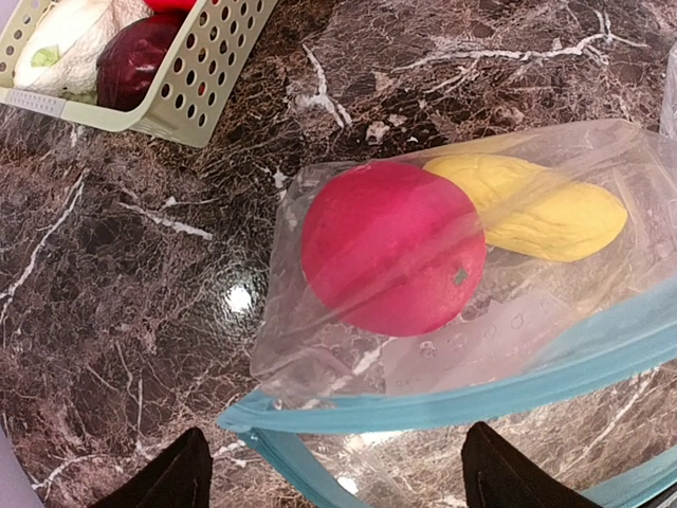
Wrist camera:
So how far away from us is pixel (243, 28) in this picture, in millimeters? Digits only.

195

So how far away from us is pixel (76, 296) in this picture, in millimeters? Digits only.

243

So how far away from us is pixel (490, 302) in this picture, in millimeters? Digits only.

195

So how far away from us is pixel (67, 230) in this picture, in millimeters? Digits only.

245

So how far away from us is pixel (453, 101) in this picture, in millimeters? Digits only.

206

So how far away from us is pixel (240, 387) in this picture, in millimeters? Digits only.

222

